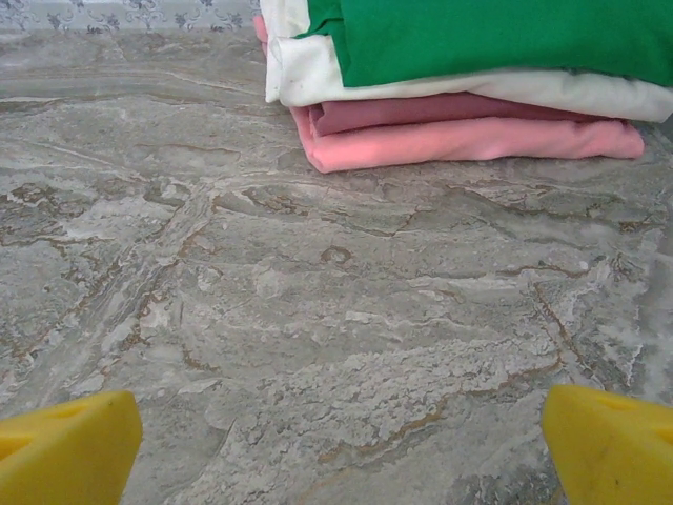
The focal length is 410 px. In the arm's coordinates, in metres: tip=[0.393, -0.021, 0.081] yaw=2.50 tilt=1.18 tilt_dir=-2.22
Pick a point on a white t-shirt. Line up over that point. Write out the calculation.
White t-shirt: pixel (306, 74)
Going straight down, the gripper lands at: (339, 479)
Gap right in the image ≈ -0.016 m
Gap up in the image ≈ 0.187 m
Image right, in the arm's axes = (cos(yaw), sin(yaw)) = (cos(2.50), sin(2.50)) = (-0.801, 0.598)
Image up, in the arm's axes = (-sin(yaw), cos(yaw)) = (-0.598, -0.801)
Move = gap right · image right + gap up · image up = -0.016 · (-0.801, 0.598) + 0.187 · (-0.598, -0.801) = (-0.099, -0.159) m
Target = tip + move = (0.393, -0.021) + (-0.099, -0.159) = (0.294, -0.180) m
Distance to move = √((-0.099)² + (-0.159)²) = 0.187 m
Lined up before the move (within 0.02 m)? 0.187 ≥ 0.02, so no
